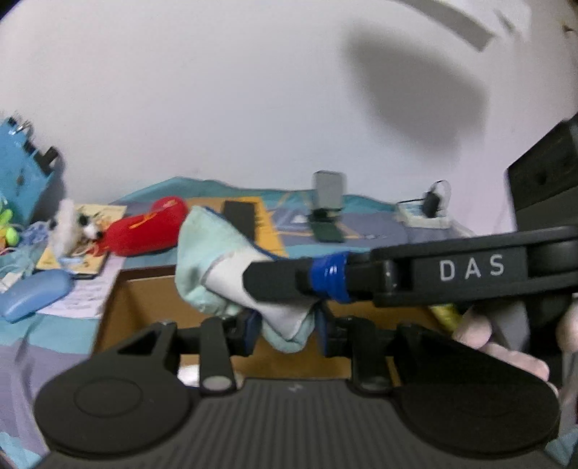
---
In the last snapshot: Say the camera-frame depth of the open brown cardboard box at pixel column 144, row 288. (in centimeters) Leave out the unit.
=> 24.0
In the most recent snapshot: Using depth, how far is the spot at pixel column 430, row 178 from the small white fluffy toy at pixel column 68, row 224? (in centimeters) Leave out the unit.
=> 91.1
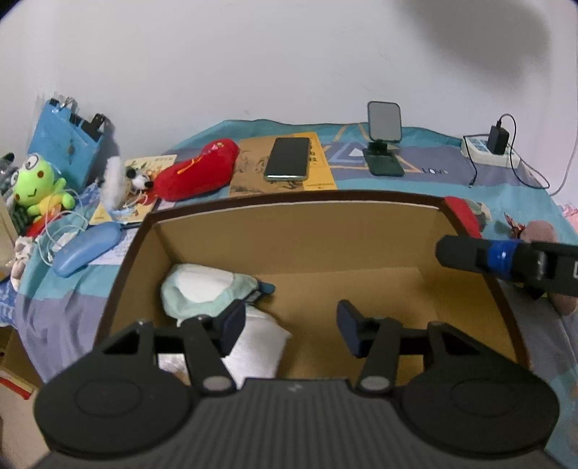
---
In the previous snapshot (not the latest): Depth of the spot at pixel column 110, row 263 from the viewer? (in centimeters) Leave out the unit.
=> 39.0
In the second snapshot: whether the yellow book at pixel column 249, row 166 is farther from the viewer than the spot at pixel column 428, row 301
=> yes
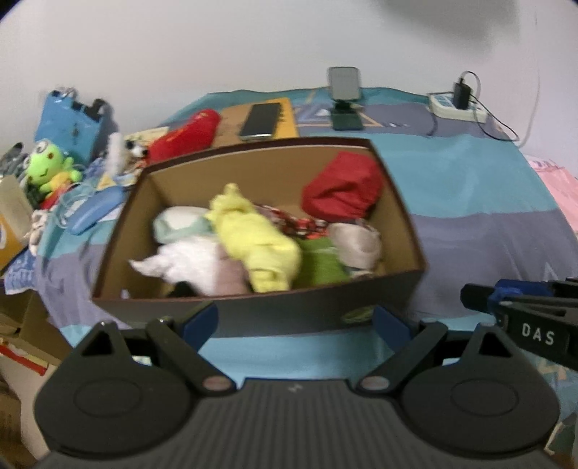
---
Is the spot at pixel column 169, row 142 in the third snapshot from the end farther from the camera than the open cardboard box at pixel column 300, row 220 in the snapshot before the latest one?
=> yes
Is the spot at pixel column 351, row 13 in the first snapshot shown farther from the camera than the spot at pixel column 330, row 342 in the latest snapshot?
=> yes
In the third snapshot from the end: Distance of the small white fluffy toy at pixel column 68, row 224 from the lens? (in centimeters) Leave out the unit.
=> 32.4
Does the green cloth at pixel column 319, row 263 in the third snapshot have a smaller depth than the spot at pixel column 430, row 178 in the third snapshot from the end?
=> yes
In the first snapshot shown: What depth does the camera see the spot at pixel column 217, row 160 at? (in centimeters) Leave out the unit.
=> 58.8
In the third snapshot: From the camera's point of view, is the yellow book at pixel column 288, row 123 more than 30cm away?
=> yes
